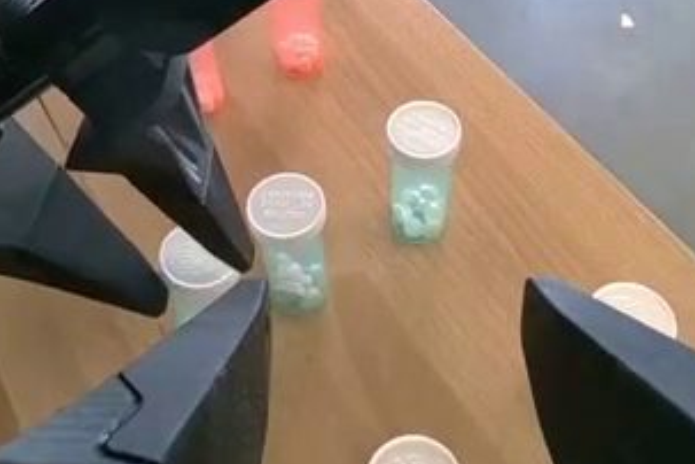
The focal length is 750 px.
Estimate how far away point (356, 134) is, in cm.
35.0
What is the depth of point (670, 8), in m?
1.775
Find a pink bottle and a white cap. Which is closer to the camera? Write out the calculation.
Pink bottle: at (301, 51), depth ≈ 35.6 cm
White cap: at (636, 292), depth ≈ 22.6 cm
Comparison: 22.6 < 35.6
Closer: white cap
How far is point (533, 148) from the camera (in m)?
0.342
